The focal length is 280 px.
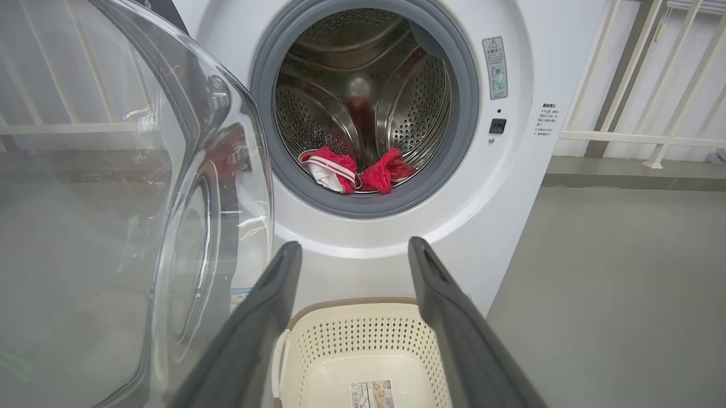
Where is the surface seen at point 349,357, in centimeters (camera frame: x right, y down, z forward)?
(-2.8, 31.2, 54.0)

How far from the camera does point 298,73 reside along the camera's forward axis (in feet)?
2.010

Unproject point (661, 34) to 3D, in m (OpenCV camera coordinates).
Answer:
(1.102, -0.611, 0.945)

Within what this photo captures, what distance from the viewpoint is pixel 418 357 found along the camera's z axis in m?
0.526

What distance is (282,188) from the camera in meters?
0.433

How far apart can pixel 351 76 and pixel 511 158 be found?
38.3 cm

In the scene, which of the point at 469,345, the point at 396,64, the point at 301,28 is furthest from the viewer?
the point at 396,64

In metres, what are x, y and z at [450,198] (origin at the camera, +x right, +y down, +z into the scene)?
(0.145, 0.001, 0.460)

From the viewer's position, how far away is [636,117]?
111.0 cm

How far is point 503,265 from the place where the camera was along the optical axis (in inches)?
20.37

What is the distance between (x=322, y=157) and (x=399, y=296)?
1.009 ft

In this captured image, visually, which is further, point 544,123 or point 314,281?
point 314,281

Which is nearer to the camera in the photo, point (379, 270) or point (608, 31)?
point (379, 270)

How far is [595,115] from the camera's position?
1.163 metres

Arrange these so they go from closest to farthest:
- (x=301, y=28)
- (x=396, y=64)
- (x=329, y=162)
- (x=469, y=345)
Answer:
(x=469, y=345) < (x=301, y=28) < (x=329, y=162) < (x=396, y=64)

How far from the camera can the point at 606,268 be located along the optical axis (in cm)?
78.1

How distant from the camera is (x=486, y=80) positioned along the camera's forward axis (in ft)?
1.209

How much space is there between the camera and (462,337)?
63 millimetres

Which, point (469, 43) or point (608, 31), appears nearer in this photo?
point (469, 43)

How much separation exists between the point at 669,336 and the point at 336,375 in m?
0.750

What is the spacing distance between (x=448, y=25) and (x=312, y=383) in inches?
23.93

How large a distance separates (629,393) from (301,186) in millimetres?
714

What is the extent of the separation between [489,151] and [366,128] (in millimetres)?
333
